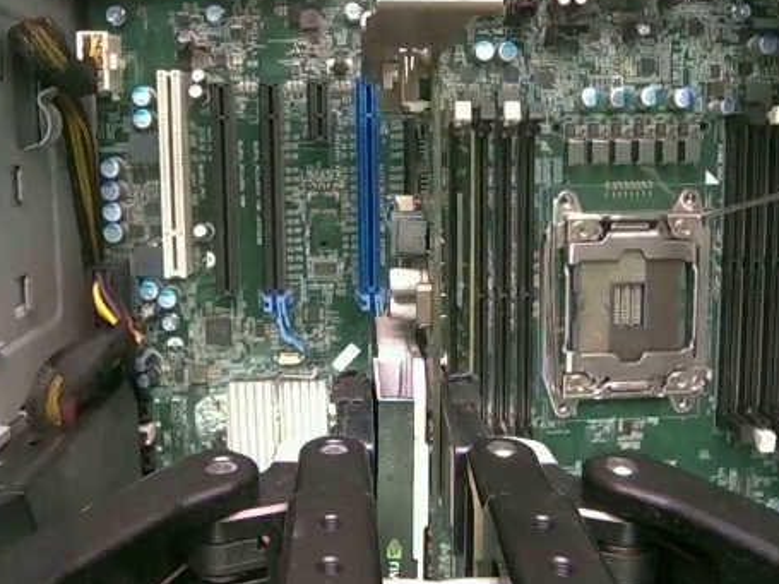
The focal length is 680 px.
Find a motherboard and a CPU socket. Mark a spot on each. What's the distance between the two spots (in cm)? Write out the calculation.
Motherboard: at (615, 312), depth ≈ 29.9 cm
CPU socket: at (624, 274), depth ≈ 29.7 cm
Offset across the image ≈ 1.7 cm
Depth offset = 29.9 - 29.7 = 0.2 cm
Total distance = sqrt(offset across the image^2 + depth offset^2) = sqrt(1.7^2 + 0.2^2) = 1.7 cm
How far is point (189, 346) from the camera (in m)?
0.295
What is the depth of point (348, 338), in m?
0.297
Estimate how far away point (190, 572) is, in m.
0.094
